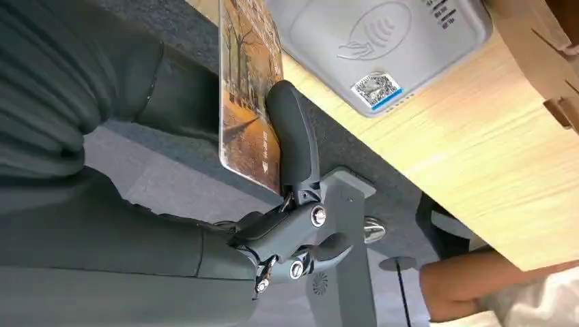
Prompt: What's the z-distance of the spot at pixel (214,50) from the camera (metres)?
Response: Roughly 0.96 m from the viewpoint.

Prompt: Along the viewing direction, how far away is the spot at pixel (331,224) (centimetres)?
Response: About 131 cm from the camera.

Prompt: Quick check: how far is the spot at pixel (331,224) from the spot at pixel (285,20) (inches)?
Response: About 48 in apart.

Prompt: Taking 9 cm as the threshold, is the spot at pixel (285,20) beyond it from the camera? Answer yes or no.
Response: yes

